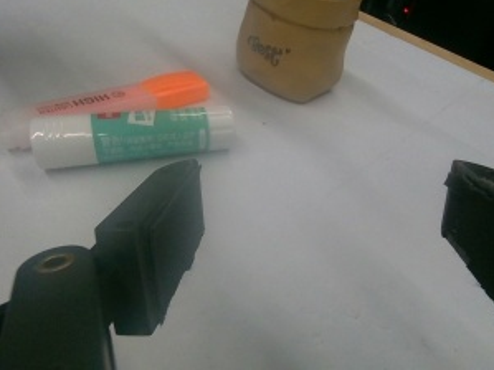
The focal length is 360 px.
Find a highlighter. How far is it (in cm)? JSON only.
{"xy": [172, 90], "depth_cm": 23.0}
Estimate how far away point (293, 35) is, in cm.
23.7
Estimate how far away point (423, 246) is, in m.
0.187
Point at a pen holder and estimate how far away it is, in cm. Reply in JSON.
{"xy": [296, 27], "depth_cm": 23.4}
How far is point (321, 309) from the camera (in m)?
0.150
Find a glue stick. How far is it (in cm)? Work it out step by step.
Pixel: (80, 139)
Edge pixels: (130, 111), (133, 159)
Size in pixels = √((133 − 130)² + (159 − 111)²) = 48 px
True size ≈ 2.4 cm
Depth = focal length × true size / size in pixels = 360 × 2.4 / 48 = 18.0 cm
